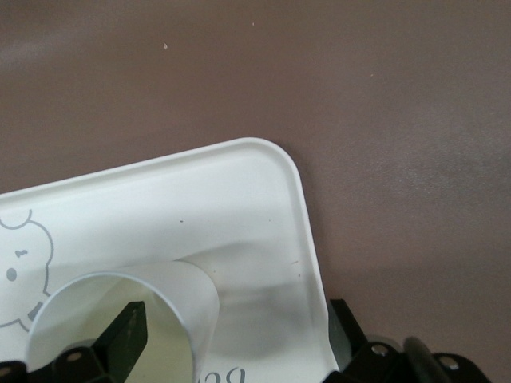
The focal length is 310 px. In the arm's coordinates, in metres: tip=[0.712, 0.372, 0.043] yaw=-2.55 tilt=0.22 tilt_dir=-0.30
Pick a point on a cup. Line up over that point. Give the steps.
Cup: pixel (172, 289)
Going straight down, the gripper lands at: (250, 285)
Error right in the image ≈ -0.026 m
Error up in the image ≈ 0.014 m
Image right, in the arm's axes = (cos(yaw), sin(yaw)) = (cos(-2.55), sin(-2.55)) = (-0.830, -0.558)
Image up, in the arm's axes = (-sin(yaw), cos(yaw)) = (0.558, -0.830)
Move = error right · image right + error up · image up = -0.026 · (-0.830, -0.558) + 0.014 · (0.558, -0.830) = (0.029, 0.003) m
Goal = tip + move = (0.712, 0.372) + (0.029, 0.003) = (0.741, 0.375) m
Distance to move = √(0.029² + 0.003²) = 0.029 m
Lined up already (within 0.02 m)? 0.029 ≥ 0.02, so no
